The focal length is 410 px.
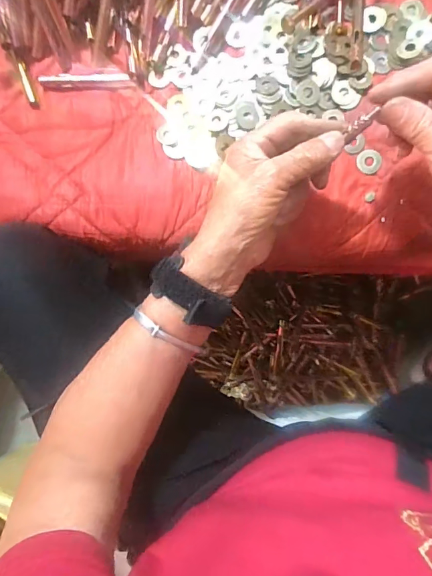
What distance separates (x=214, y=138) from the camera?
0.370 meters

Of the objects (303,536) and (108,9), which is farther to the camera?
(108,9)

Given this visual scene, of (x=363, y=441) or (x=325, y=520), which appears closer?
(x=325, y=520)

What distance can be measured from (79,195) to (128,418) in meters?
0.205

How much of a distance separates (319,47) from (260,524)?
39.7 centimetres

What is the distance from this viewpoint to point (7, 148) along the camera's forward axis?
0.381m

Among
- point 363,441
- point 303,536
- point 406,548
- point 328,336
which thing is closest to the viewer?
point 406,548

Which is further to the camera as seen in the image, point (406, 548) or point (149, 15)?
point (149, 15)

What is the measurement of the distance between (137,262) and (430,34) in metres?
0.338

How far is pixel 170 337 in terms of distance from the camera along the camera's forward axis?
0.299 metres

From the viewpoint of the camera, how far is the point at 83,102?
1.248 ft

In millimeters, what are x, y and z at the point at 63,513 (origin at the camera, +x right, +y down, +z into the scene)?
(-101, 149, 266)

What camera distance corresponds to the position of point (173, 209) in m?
0.373

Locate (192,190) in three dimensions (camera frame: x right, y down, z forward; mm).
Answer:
(-21, -88, 372)

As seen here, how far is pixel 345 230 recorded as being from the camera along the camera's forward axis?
0.372 metres

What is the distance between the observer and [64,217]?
375mm

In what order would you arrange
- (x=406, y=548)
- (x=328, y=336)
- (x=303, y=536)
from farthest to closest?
(x=328, y=336), (x=303, y=536), (x=406, y=548)

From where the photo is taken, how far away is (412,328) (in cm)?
72.9

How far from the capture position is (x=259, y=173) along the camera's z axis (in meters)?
0.276

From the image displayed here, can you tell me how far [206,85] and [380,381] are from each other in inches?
23.43

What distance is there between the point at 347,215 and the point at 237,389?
0.401 meters

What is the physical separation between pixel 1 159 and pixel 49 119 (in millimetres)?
58

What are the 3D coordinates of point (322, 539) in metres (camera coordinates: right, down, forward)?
(0.070, 0.166, 0.262)
